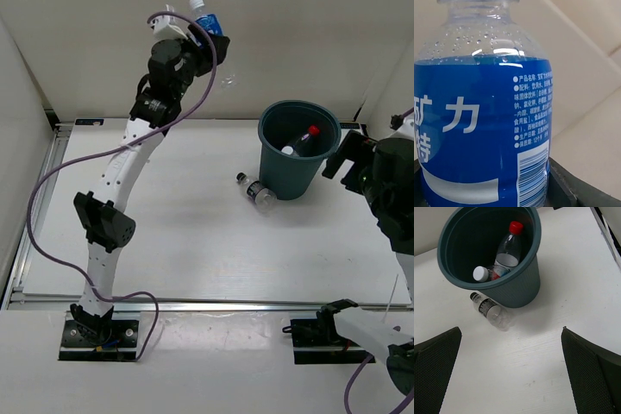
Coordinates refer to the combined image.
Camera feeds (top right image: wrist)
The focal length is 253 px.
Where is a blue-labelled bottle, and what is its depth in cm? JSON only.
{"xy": [481, 135], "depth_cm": 9.0}
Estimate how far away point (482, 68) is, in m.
0.084
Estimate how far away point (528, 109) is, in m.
0.093
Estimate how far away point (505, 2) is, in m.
0.099
